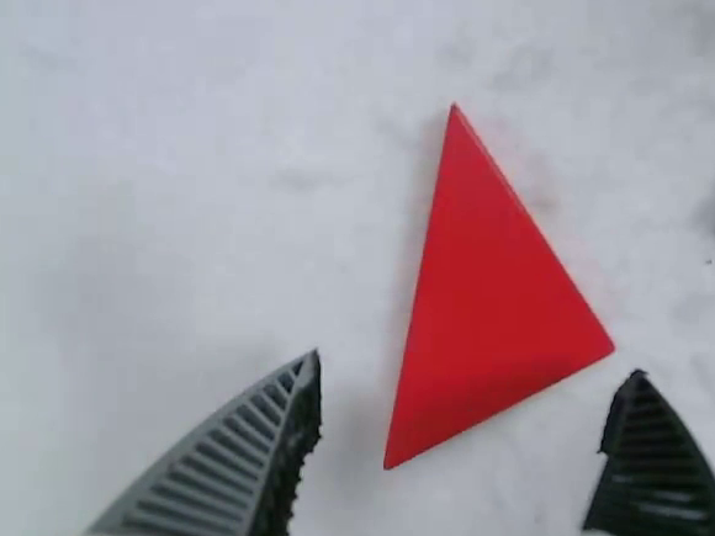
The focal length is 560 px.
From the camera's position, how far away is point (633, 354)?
0.14 meters

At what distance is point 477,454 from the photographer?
159 mm

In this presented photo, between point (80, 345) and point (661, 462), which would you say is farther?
point (80, 345)

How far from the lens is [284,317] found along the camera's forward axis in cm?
15.7

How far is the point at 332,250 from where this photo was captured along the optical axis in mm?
148

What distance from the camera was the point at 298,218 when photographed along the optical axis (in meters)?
0.15

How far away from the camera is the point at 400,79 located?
0.438ft

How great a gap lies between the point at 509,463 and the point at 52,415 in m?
0.15

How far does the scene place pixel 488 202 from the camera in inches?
5.24

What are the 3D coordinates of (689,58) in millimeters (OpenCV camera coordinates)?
(72, -45, 122)

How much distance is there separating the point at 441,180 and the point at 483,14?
3.7cm

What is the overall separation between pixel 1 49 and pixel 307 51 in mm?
84

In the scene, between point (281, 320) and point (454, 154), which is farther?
point (281, 320)

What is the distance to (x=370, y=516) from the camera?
6.75 inches

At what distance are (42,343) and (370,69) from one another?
0.13 metres

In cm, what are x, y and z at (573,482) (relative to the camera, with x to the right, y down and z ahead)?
(6.1, 6.0, 15.6)

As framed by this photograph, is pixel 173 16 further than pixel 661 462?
Yes

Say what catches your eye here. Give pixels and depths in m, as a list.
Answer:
- red triangle (490, 298): 0.138 m
